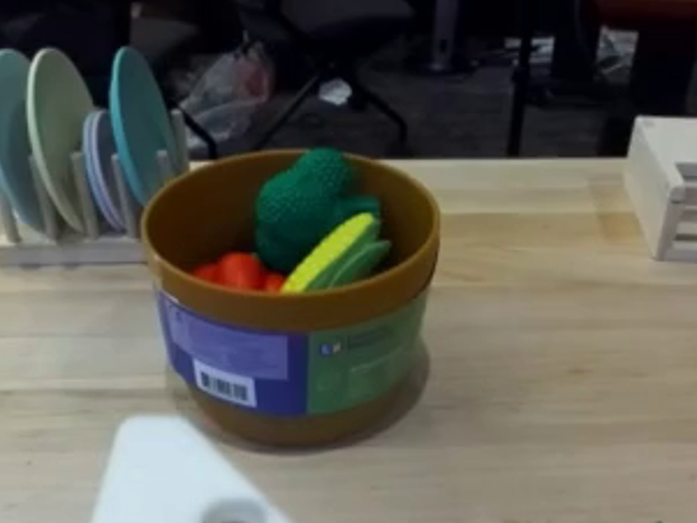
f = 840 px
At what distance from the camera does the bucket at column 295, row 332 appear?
35.1 cm

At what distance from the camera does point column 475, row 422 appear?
41.9 cm

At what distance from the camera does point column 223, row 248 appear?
45.7 cm

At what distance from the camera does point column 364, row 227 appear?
39.8 cm

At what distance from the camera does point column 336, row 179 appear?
41.6 cm

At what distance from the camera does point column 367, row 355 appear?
37.2 cm

